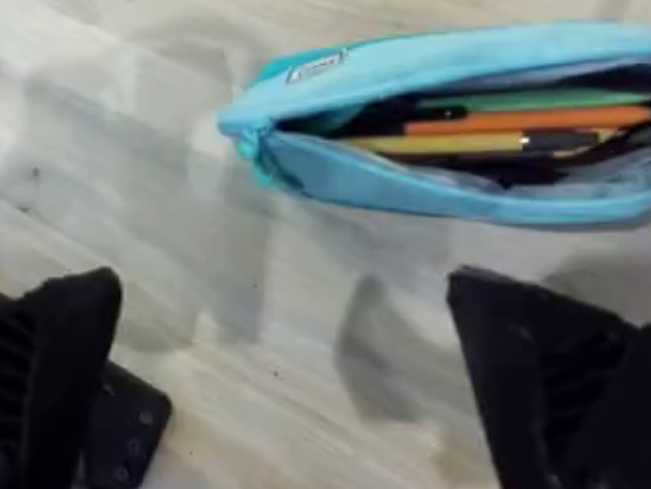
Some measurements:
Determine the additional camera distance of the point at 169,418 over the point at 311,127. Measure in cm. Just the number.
10
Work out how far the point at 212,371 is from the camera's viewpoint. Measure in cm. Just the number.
45
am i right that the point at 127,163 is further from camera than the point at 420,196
yep
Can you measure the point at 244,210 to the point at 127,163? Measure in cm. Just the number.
9
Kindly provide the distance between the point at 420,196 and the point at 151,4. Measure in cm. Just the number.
25
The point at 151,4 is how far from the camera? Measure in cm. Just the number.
47
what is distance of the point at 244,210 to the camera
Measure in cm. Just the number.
44
